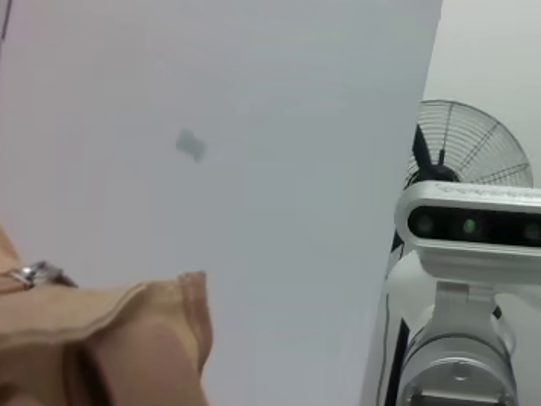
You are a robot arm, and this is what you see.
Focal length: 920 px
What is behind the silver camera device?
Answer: A fan with a wire guard
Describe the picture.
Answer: A tan item with a shiny metal fitting is at the lower left in front of a large pale panel, with a silver camera device and a fan on the right.
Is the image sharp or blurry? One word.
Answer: Blurry
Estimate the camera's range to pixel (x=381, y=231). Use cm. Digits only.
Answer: 84.4
